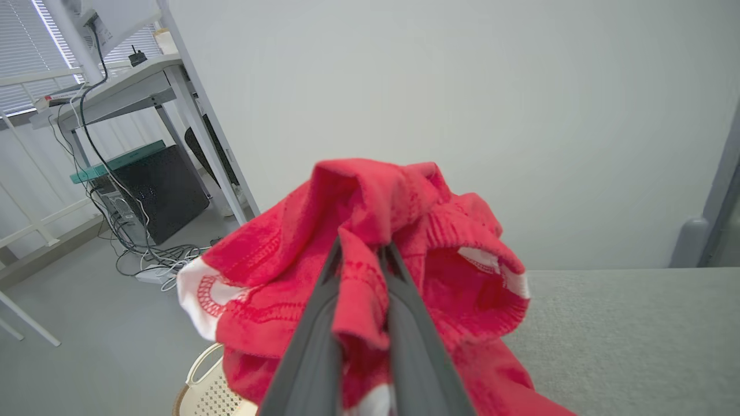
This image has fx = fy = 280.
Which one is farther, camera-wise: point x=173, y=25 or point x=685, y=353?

point x=173, y=25

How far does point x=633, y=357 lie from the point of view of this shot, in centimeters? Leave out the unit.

20.7

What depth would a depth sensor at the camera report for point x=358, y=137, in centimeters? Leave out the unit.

59.7

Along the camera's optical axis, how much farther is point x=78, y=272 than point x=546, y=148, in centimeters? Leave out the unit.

89.4

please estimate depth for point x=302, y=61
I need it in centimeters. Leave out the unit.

54.3

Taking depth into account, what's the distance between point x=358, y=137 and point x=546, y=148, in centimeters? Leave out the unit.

35.7

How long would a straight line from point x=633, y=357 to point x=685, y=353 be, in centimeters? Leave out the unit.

3.7

